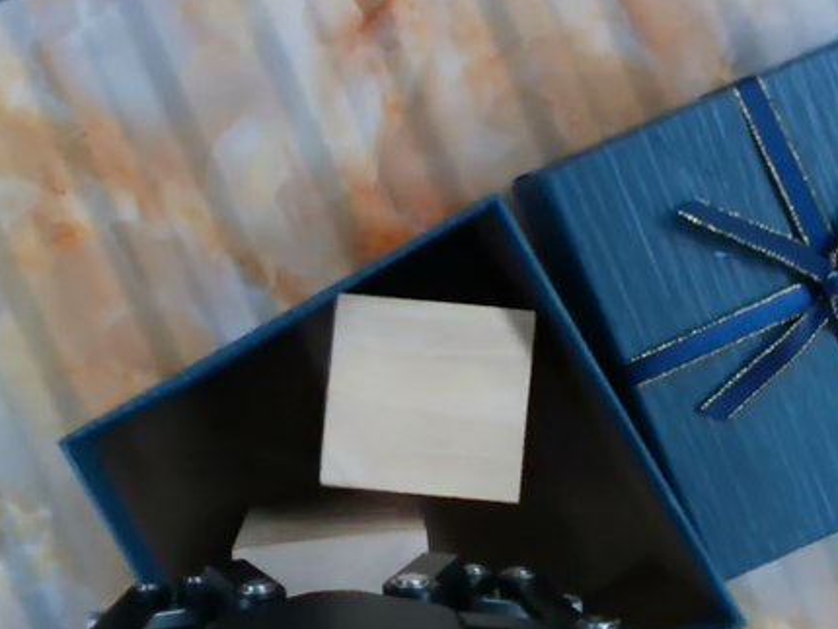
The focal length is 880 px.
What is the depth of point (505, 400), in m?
0.264
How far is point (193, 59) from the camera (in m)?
0.319
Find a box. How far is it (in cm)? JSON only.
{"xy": [782, 472], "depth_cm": 29.4}
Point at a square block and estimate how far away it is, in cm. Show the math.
Position in the image: (431, 365)
Opposite edges: (327, 389), (527, 407)
Size in pixels = √((527 - 327)² + (407 - 389)²) = 201 px
Real size ≈ 6.0 cm
Depth = focal length · real size / size in pixels = 880 · 6.0 / 201 = 26.3 cm
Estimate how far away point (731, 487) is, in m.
0.294
